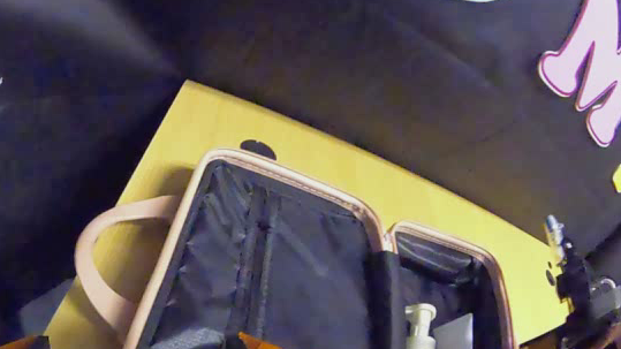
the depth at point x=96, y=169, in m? 0.588
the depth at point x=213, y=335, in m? 0.256
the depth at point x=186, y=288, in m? 0.269
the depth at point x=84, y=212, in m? 0.622
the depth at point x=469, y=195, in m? 0.754
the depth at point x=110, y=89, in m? 0.508
